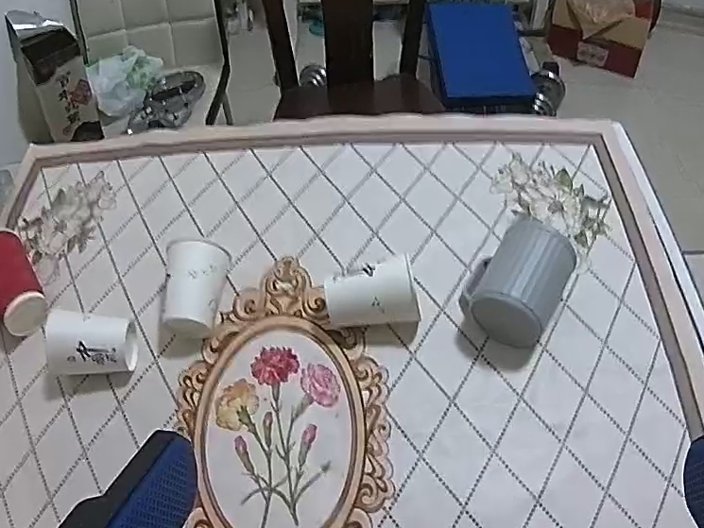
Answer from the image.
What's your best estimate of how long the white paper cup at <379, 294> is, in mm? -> 87 mm.
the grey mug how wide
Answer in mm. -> 90 mm.
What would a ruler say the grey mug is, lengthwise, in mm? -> 127 mm.
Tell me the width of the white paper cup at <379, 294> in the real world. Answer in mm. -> 55 mm.
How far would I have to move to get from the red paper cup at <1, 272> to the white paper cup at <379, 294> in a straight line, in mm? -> 439 mm.
